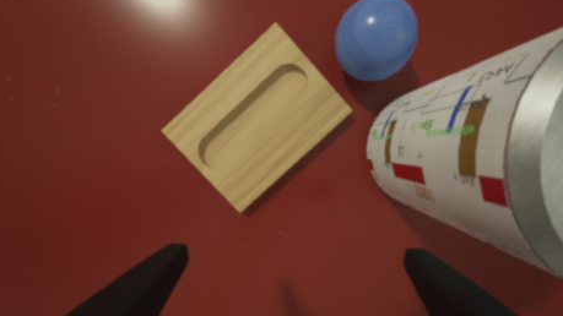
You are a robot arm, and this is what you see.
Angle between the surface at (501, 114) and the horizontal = 90°
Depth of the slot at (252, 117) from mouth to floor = 0.2 in
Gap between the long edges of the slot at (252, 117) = 0.9 in
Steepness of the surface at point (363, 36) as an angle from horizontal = 36°
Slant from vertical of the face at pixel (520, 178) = 45°
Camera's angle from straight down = 3°
